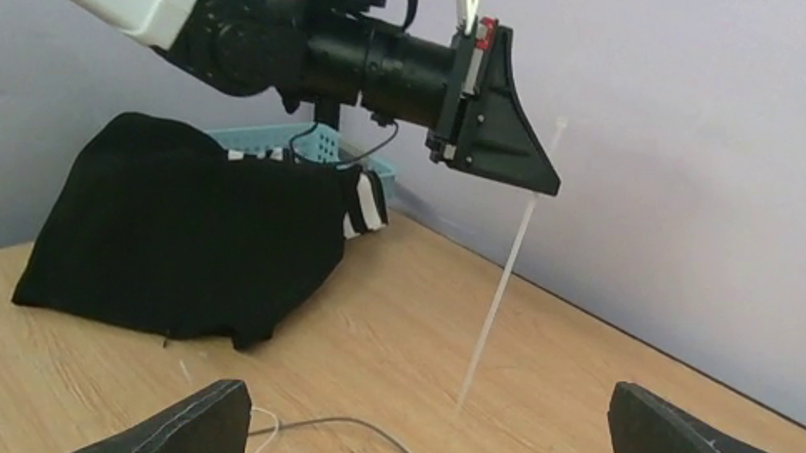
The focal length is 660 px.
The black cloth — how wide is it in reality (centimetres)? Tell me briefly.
28.0 centimeters, roughly.
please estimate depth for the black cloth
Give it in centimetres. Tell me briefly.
63.8 centimeters from the camera.
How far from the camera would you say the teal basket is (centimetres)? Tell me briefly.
Estimated at 96.6 centimeters.
